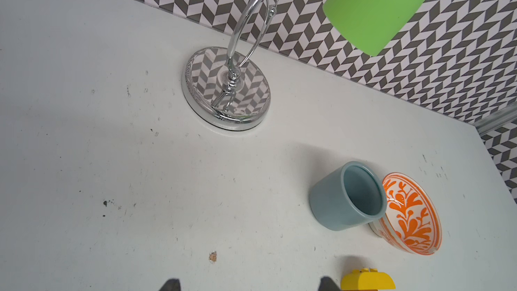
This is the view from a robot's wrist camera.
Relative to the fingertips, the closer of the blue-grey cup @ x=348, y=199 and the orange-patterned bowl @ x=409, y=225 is the blue-grey cup.
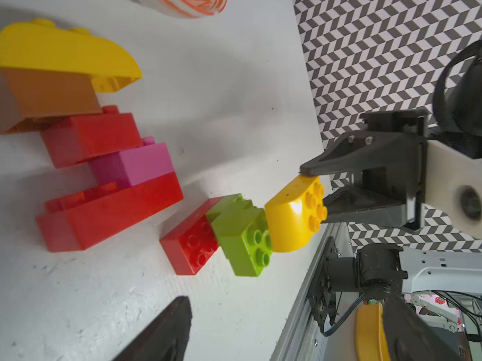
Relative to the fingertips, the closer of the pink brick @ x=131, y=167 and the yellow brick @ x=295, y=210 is the yellow brick.
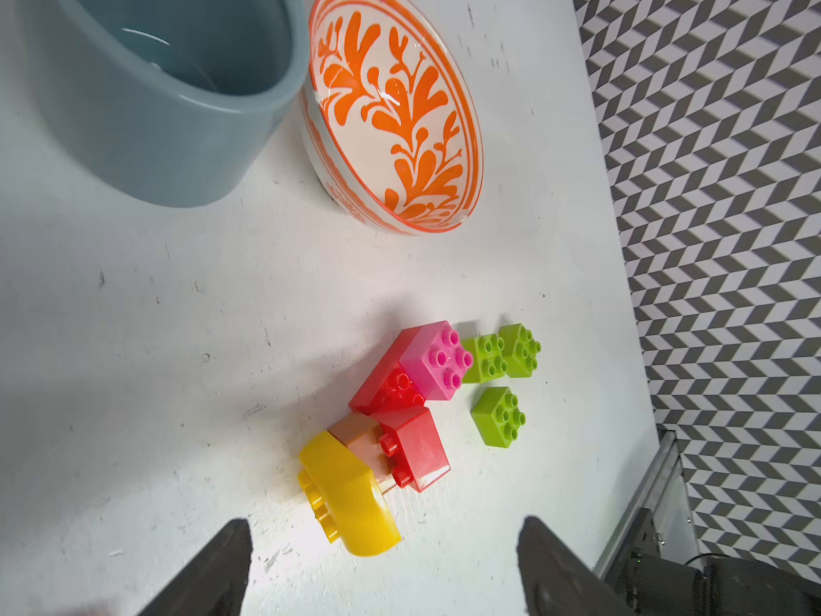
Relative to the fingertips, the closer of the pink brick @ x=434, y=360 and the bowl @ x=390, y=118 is the pink brick.
